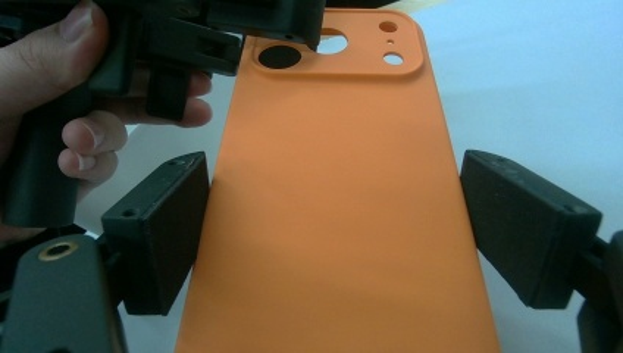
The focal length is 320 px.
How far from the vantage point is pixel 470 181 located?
0.083 metres

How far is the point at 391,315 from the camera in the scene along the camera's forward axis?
7.0 cm

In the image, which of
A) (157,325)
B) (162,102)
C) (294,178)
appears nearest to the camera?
(294,178)

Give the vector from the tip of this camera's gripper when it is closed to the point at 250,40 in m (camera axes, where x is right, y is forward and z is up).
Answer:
(-0.031, 0.007, 0.057)

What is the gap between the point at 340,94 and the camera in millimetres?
100

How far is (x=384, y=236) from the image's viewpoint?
0.254 feet

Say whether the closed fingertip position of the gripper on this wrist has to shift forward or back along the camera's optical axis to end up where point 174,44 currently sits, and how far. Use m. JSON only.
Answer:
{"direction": "forward", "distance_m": 0.044}

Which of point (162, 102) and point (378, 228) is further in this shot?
point (162, 102)

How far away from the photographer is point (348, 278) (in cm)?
7.3

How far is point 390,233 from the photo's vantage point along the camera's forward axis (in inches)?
3.06

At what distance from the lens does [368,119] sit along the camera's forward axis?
95 millimetres

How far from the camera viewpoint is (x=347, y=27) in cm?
12.0

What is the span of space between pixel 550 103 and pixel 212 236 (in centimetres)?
19.9

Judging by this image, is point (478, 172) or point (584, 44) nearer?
point (478, 172)

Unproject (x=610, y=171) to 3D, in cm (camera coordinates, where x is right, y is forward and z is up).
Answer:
(13.3, 14.1, 0.2)

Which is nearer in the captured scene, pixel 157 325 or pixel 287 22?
pixel 287 22

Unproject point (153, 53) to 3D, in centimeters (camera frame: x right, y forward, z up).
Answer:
(-7.6, 15.4, 5.9)

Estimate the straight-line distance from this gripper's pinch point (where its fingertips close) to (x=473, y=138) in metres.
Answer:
0.124

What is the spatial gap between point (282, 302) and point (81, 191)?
0.481 feet

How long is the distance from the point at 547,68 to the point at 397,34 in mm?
146

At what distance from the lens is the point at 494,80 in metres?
0.217

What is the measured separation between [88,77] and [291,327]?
12.4 centimetres

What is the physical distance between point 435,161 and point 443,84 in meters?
0.182

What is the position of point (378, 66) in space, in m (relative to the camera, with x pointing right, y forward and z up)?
(0.022, 0.104, 0.036)

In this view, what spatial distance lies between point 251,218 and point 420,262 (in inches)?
1.65

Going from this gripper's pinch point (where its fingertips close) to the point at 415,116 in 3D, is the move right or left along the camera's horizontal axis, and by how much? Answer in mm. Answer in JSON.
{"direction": "right", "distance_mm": 22}

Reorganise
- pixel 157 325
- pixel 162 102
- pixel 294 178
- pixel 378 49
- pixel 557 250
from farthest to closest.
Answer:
pixel 157 325 → pixel 162 102 → pixel 378 49 → pixel 294 178 → pixel 557 250
